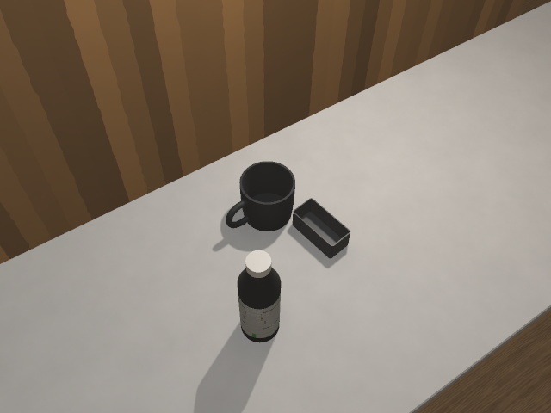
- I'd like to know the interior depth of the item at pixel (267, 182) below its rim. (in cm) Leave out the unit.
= 7.2
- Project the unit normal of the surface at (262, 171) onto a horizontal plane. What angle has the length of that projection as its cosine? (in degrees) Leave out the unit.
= 1
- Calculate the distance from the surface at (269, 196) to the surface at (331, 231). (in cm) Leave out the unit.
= 11.8
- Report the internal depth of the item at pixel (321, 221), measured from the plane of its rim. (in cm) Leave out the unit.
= 3.3
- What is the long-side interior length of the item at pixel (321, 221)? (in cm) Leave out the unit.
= 8.4
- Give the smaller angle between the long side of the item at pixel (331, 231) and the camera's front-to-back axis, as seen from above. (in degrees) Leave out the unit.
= 43
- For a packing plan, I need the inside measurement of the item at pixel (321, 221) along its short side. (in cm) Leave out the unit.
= 3.8
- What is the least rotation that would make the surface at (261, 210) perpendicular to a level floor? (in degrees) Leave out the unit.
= 1
